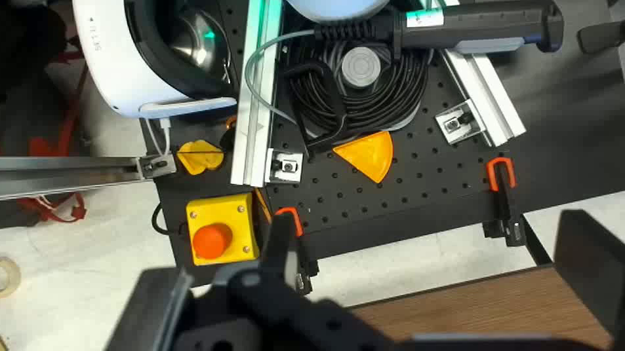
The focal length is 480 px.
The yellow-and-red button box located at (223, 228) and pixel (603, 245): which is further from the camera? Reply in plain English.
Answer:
The yellow-and-red button box located at (223, 228).
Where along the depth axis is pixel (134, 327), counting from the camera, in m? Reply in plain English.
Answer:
It's 0.099 m away.
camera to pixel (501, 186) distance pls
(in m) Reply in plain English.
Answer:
Approximately 0.561 m.
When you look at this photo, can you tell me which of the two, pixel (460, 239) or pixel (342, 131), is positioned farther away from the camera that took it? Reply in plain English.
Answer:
I'd go with pixel (460, 239).
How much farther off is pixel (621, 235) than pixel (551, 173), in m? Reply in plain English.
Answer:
0.599 m more distance.
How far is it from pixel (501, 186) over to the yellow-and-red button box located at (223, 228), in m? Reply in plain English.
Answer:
0.331 m
